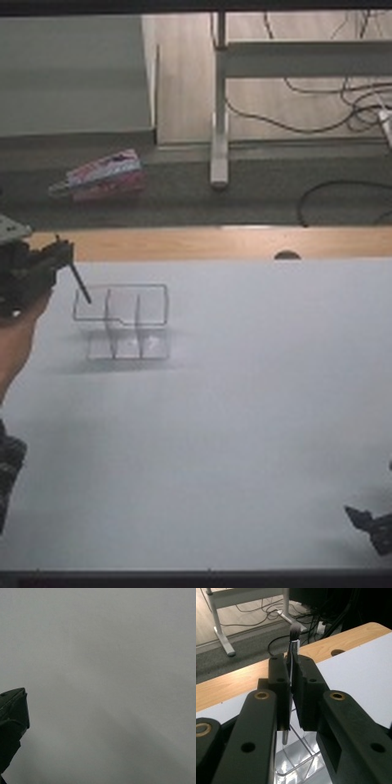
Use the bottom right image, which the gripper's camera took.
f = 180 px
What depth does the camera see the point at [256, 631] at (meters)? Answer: 1.789 meters
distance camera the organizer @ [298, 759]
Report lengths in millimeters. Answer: 282 millimeters
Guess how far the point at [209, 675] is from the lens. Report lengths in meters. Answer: 1.320 meters
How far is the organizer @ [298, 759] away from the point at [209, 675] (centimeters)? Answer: 124.6 centimeters
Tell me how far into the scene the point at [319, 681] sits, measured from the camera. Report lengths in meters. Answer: 0.088 meters
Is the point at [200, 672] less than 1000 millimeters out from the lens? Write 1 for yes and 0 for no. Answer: 0
